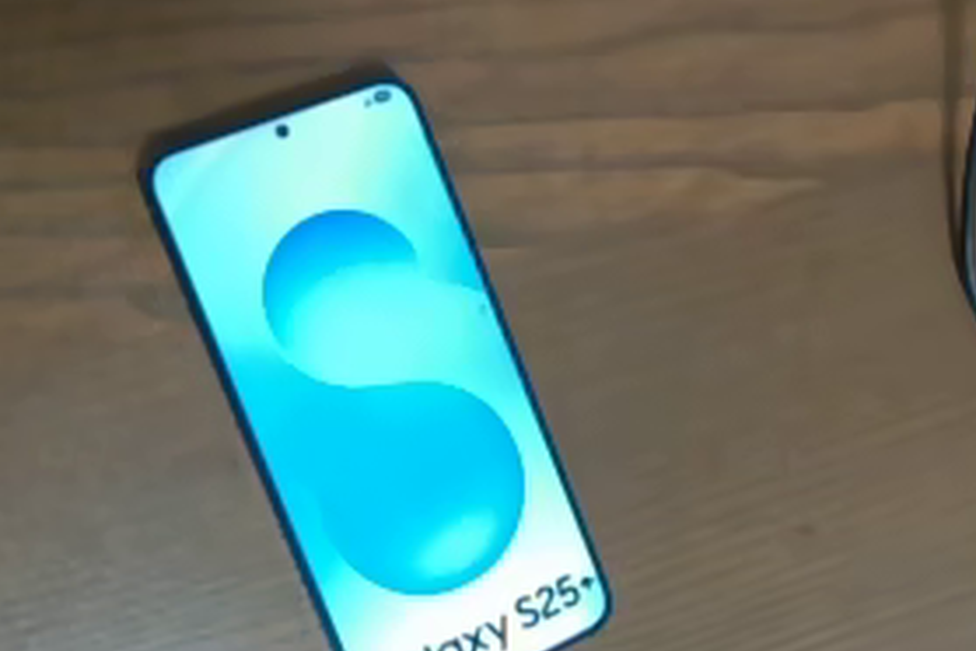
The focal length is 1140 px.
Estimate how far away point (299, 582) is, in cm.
29.1
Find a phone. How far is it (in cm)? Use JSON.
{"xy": [302, 190], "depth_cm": 28.7}
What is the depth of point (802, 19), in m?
0.349
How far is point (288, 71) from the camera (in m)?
0.296
